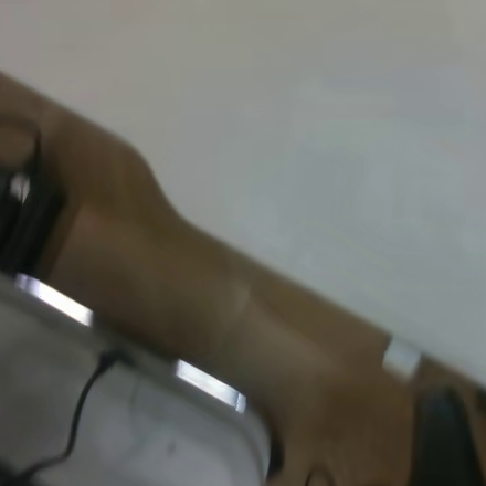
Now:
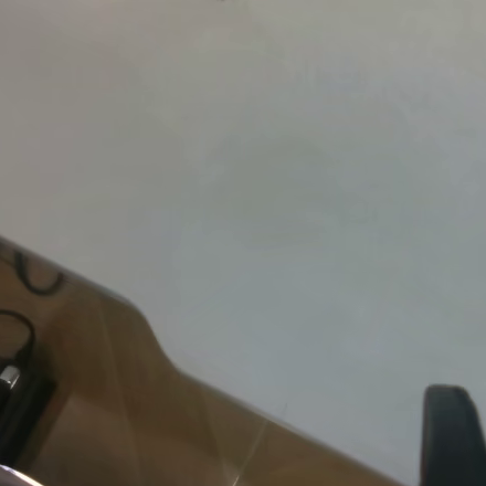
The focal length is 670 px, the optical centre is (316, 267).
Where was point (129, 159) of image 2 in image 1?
out of view
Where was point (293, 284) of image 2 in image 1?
[302, 129]
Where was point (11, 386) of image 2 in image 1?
[22, 196]
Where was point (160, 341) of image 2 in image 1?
[162, 187]
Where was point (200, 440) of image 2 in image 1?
[211, 256]
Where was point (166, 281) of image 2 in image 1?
[166, 120]
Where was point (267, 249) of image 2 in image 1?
[275, 87]
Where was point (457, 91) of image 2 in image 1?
out of view
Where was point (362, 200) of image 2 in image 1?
[383, 32]
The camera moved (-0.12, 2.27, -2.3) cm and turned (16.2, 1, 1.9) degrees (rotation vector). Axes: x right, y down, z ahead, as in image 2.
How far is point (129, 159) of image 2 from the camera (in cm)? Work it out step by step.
Same point in image 1: out of view, so can't triangulate
Depth by eye ≈ 47.4 cm
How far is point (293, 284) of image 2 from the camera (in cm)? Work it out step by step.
Same point in image 1: (302, 129)
Lens distortion: small
With the camera's turn undone = (302, 129) rotated by (-16.2, -1, -1.9) degrees = (289, 321)
Shift in y = 321 − 284 = 37 px
Pixels from centre = 321 − 267 = 54 px
Depth = (focal length × move down − pixels from centre × move ahead) ÷ shift = (670 × 2.27 − 54 × (-2.3)) ÷ 37 = (1520.9 − (-124.2)) ÷ 37 = 1645.1 ÷ 37 = 44.5 cm
